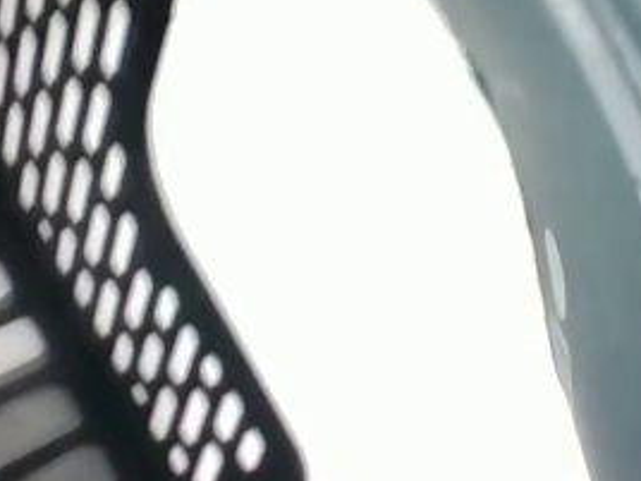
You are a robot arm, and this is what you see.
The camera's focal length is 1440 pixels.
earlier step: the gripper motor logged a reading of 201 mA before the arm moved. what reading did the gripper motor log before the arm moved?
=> it logged 201 mA.
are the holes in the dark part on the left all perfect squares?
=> no, they're mostly elongated with rounded ends
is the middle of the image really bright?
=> yes, the middle is almost pure white.
How far into the scene is pixel (63, 331), counting from the camera? Reply in plain English.
=> In this image, the depth of pixel (63, 331) is roughly 519 mm.
What depth would a depth sensor at the camera report for the point seen at (338, 305)? Reply in plain English.
=> Judging by eye, the point seen at (338, 305) is 626 mm from the camera.
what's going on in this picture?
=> a black perforated part on the left and a smooth grey-blue curved surface on the right sit on either side of a bright, washed-out white area.
